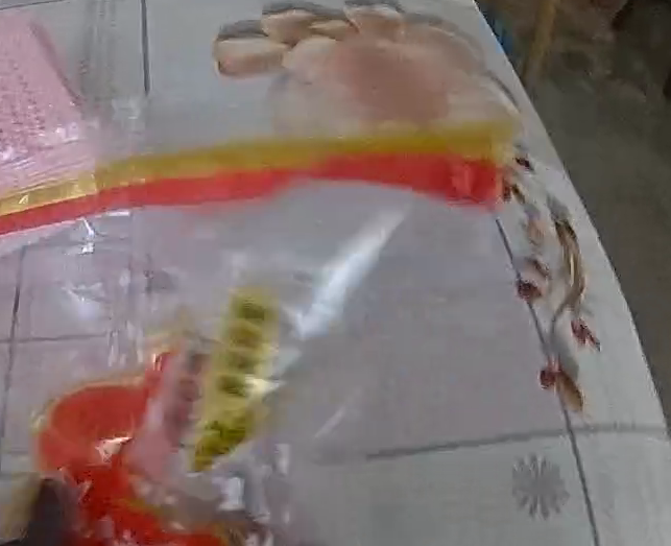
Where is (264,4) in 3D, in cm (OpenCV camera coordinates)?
(-2.3, -10.9, 24.7)

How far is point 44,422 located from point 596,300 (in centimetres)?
15.7

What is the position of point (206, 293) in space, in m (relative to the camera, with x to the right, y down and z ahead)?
(-0.032, 0.005, 0.157)

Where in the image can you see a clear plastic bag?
(198,447)

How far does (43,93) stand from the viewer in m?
0.155

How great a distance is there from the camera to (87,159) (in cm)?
15.2

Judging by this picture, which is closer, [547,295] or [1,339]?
[1,339]

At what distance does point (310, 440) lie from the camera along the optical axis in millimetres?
138

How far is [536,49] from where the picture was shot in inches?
39.53

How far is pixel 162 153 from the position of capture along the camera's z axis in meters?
0.186

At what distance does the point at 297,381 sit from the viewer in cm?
14.6

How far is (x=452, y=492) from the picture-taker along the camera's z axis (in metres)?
0.137

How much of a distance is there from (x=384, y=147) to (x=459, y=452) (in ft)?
0.322

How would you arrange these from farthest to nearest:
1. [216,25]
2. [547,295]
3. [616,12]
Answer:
[616,12] → [216,25] → [547,295]

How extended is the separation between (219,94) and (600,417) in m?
0.151

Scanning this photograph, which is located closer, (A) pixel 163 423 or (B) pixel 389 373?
(A) pixel 163 423

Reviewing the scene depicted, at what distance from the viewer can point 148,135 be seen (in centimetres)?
19.0
